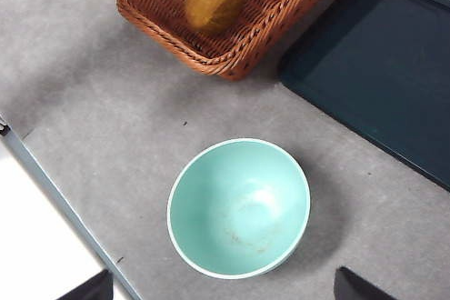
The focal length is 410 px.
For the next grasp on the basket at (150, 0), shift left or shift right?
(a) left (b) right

a

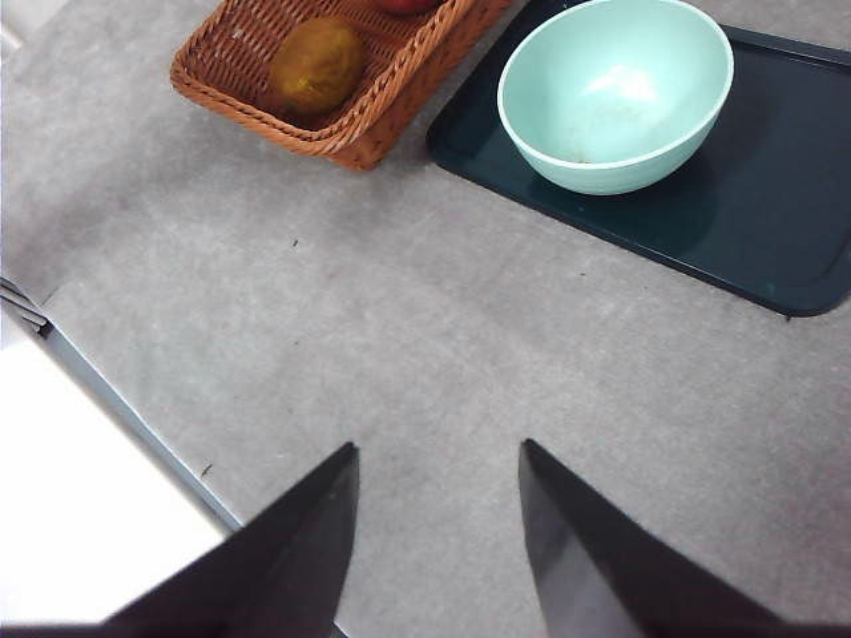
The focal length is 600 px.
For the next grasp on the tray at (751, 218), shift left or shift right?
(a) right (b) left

a

